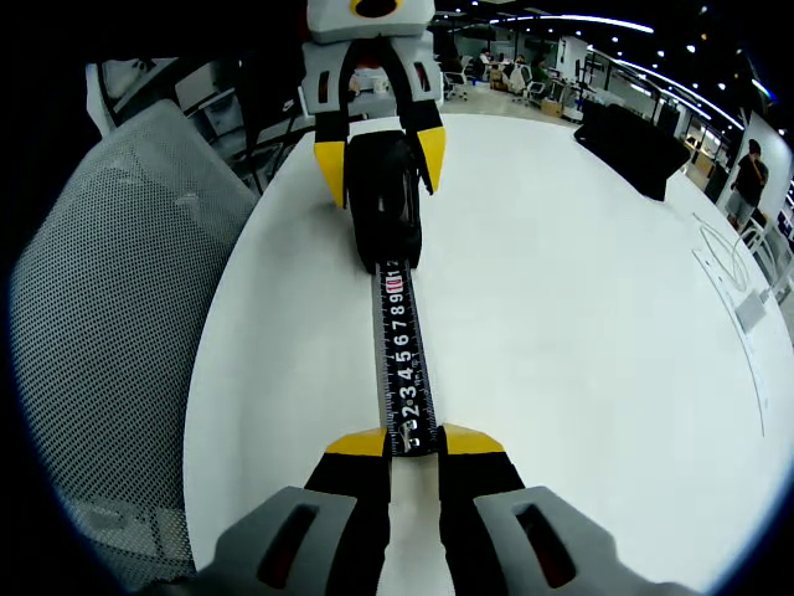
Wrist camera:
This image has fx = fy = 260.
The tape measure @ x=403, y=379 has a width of 2.3 centimeters.
